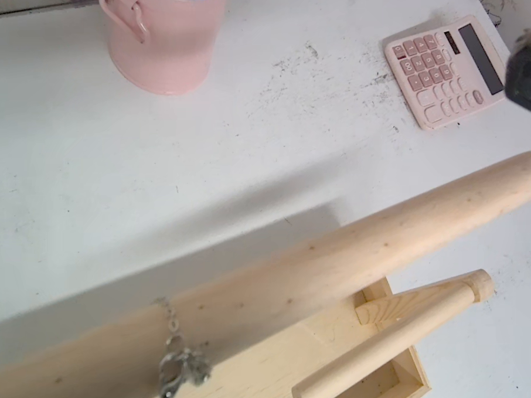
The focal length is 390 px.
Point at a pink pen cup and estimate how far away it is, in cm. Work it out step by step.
Pixel: (162, 29)
Edge pixels: (107, 24), (222, 20)
Apparent span = sqrt((222 - 107)^2 + (24 - 20)^2) = 115 px
Actual span ≈ 9.0 cm
Distance from the camera = focal length * actual span / apparent span = 390 * 9.0 / 115 = 30.5 cm
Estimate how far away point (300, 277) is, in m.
0.101
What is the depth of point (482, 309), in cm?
44.5
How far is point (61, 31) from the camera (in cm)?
34.8
